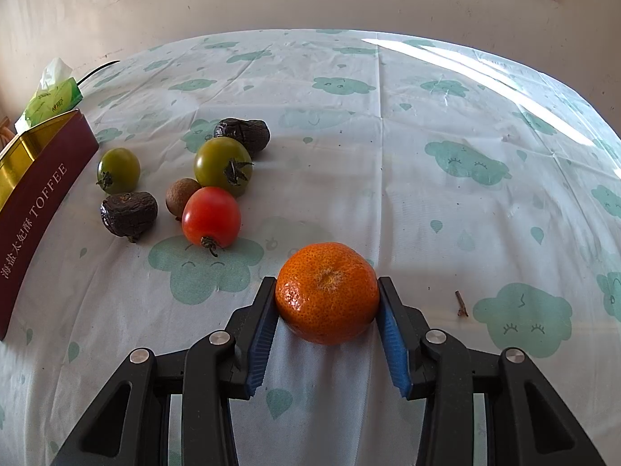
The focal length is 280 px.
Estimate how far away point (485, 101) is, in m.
0.259
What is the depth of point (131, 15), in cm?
65.2
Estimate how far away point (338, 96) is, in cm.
24.8
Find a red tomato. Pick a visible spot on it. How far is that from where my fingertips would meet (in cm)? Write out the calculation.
Where the fingertips would meet: pixel (327, 291), depth ≈ 12.9 cm
Red tomato: pixel (211, 216), depth ≈ 12.6 cm
Forward = object depth - fingertip depth = 12.6 - 12.9 = -0.3 cm
Right of the fingertips ≈ -5.6 cm
Down from the fingertips ≈ -3.6 cm
Total distance = √(forward² + right² + down²) = √((-0.3)² + (-5.6)² + (-3.6)²) = 6.7 cm
